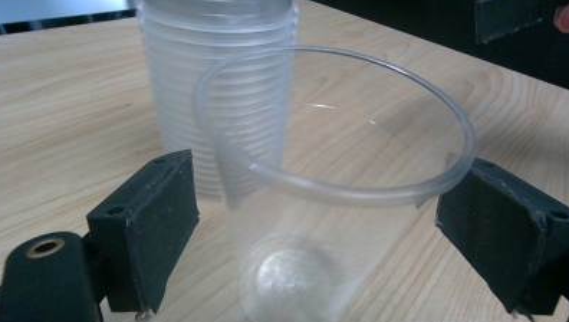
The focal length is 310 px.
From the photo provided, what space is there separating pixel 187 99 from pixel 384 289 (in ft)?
0.400

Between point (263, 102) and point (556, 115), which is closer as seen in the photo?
point (263, 102)

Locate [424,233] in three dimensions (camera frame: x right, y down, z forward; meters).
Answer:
(0.076, 0.039, 0.167)

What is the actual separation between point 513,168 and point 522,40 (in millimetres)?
998

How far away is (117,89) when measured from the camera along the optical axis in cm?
25.1

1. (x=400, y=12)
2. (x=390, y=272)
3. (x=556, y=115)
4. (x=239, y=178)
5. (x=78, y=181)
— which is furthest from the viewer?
(x=400, y=12)

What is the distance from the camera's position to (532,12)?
0.556 feet

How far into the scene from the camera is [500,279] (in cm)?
7.4

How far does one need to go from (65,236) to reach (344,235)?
0.058 meters

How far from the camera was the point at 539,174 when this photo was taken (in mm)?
219

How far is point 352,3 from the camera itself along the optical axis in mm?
1306

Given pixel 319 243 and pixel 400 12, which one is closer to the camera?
pixel 319 243

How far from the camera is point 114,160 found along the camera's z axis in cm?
18.8

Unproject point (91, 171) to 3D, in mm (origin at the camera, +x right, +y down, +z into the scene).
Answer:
(-111, 6, 179)

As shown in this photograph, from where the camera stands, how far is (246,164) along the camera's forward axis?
2.36 inches

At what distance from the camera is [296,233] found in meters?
0.069
